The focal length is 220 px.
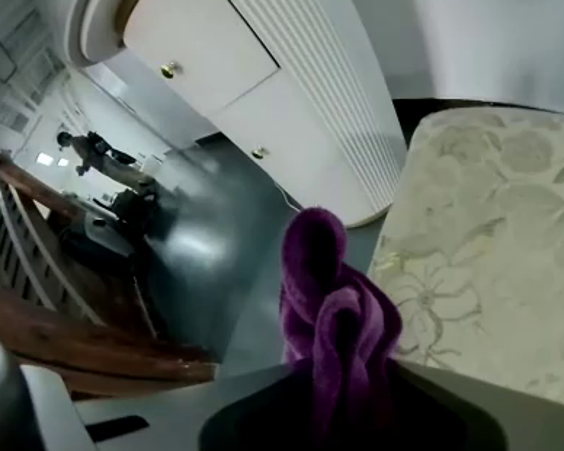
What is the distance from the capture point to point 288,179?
54.3cm

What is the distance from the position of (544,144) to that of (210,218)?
144.9 cm

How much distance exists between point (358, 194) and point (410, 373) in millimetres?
510

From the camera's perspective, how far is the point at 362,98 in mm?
386

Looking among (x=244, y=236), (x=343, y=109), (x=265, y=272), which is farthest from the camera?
(x=244, y=236)

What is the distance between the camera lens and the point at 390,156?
0.495 m

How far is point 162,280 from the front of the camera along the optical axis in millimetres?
1475

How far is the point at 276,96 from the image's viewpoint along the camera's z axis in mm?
362

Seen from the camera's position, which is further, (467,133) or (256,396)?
(467,133)

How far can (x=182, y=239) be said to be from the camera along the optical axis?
152.5 cm

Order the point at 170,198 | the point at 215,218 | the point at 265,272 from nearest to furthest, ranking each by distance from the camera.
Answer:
the point at 265,272, the point at 215,218, the point at 170,198

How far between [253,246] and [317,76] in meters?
0.746

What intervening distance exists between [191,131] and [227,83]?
6.996ft

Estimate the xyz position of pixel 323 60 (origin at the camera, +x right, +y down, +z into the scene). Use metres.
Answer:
(0.050, -0.273, 0.324)

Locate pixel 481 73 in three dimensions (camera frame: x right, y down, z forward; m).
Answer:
(0.516, -0.473, 0.402)

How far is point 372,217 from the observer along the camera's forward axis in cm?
59.8

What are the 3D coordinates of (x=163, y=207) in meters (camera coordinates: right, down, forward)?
(-1.174, -0.194, 2.217)

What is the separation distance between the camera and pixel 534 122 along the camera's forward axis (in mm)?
93

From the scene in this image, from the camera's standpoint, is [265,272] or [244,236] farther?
[244,236]

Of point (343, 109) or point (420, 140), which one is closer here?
point (420, 140)

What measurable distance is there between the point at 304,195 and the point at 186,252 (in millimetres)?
1063

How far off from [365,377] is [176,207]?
2090 mm

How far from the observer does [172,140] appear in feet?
9.087
